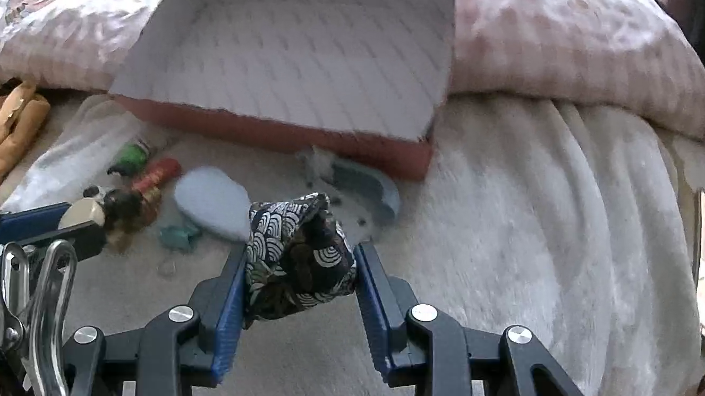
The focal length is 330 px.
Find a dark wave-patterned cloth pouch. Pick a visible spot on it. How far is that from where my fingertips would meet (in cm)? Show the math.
Where the fingertips would meet: at (307, 258), depth ≈ 12.9 cm
Dark wave-patterned cloth pouch: at (299, 260), depth ≈ 9.6 cm
Forward = object depth - fingertip depth = 9.6 - 12.9 = -3.3 cm
Right of the fingertips ≈ -0.3 cm
Down from the fingertips ≈ -0.9 cm
Distance = √(forward² + right² + down²) = √((-3.3)² + (-0.3)² + (-0.9)²) = 3.4 cm
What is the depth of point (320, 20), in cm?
29.0
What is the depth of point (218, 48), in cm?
30.4
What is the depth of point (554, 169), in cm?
18.7
